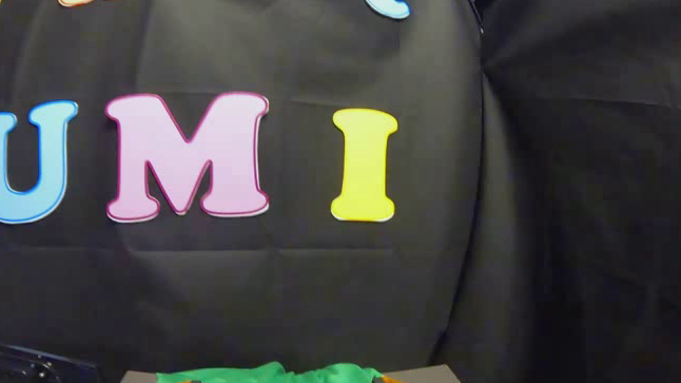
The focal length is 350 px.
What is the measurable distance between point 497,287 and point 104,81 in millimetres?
1078

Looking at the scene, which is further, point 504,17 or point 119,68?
point 504,17

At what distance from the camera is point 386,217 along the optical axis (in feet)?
2.740

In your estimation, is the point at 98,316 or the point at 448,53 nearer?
the point at 98,316

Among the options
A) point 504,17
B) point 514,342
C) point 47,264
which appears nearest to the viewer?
point 47,264

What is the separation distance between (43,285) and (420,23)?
1.235m

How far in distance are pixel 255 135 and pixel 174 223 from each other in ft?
0.925

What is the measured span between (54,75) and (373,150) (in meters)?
0.807

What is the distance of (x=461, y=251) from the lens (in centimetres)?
87.1

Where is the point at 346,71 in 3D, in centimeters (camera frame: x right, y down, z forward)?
(2.2, -33.7, 79.7)

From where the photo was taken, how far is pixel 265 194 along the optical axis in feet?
2.443

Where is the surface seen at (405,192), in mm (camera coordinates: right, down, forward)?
(160, 0, 843)

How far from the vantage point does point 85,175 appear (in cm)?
60.6

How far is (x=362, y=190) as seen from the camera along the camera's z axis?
813 millimetres

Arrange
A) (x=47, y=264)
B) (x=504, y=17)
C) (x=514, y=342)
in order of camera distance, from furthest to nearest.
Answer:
1. (x=504, y=17)
2. (x=514, y=342)
3. (x=47, y=264)

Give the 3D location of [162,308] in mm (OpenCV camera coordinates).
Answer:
(-400, 297, 665)

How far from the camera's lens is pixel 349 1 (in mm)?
793

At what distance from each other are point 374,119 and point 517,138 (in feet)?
1.171

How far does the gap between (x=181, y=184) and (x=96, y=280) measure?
327 millimetres

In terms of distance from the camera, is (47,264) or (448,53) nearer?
(47,264)

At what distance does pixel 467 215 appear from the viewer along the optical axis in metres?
0.873

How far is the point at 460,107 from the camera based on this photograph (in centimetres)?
87.3

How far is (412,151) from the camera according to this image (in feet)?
2.772
